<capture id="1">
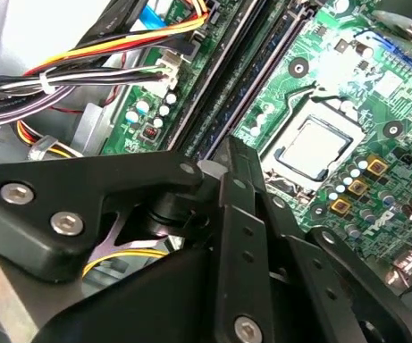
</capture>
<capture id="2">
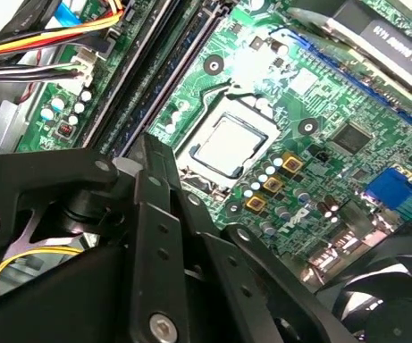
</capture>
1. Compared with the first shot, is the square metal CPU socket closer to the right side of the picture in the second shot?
No
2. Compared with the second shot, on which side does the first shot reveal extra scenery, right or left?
Left
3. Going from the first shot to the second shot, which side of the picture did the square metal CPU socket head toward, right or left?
Left
